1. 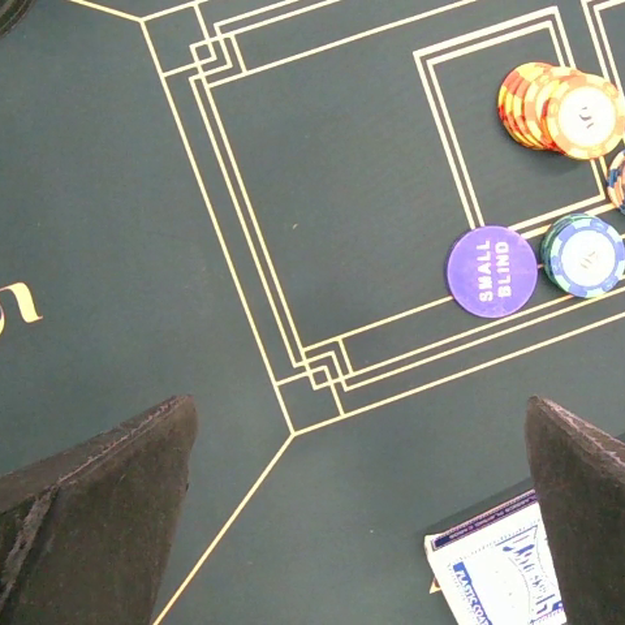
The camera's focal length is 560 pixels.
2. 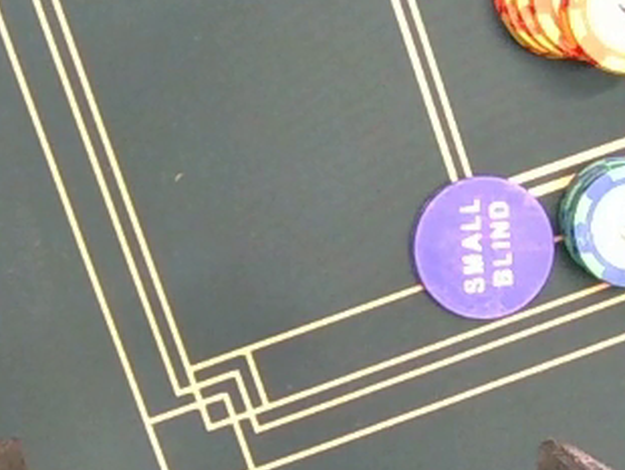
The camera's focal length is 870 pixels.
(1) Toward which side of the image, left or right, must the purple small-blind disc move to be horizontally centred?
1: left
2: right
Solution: 1
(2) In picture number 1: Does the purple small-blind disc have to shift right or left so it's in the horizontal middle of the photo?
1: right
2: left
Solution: 2
